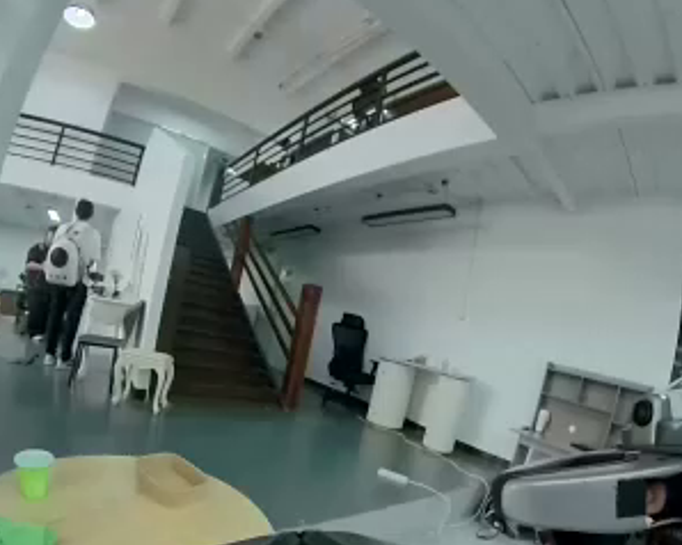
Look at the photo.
Operator: Work out how far the point at (x=97, y=83) is from the point at (x=145, y=397). Measure in feet.
Robot: The estimated distance from the point at (x=145, y=397) to the point at (x=97, y=83) is 20.1 ft.
Operator: Locate a dark staircase with one point.
Robot: (x=218, y=305)
Operator: What's the camera's distance to the point at (x=168, y=532) in feet?
Robot: Seen from the camera, the point at (x=168, y=532) lies at a depth of 1.5 ft.
